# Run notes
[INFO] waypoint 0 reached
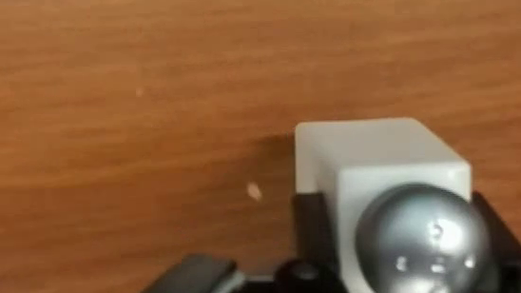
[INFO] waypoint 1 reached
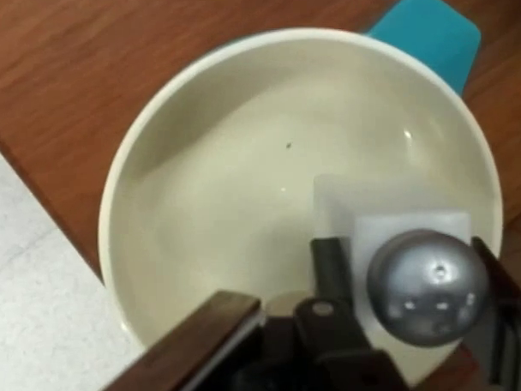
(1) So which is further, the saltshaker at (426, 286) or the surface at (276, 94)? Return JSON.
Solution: {"answer": "surface at (276, 94)"}
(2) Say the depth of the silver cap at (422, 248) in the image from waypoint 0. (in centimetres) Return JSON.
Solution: {"answer_cm": 14.2}
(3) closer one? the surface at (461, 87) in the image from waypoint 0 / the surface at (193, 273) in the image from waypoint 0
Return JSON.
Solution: {"answer": "surface at (193, 273) in the image from waypoint 0"}
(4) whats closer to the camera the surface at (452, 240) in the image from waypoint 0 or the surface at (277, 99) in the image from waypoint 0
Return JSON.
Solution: {"answer": "surface at (452, 240) in the image from waypoint 0"}
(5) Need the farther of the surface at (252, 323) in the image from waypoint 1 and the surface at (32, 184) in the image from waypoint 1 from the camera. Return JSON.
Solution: {"answer": "surface at (32, 184) in the image from waypoint 1"}
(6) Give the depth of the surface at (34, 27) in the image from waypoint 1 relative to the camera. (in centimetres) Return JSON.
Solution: {"answer_cm": 22.9}
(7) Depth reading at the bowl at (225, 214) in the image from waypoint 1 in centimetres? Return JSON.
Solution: {"answer_cm": 24.4}
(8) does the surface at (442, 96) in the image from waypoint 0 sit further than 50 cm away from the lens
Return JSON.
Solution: {"answer": false}
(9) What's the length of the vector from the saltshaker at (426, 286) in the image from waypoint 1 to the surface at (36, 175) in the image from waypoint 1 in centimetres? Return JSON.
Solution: {"answer_cm": 16.2}
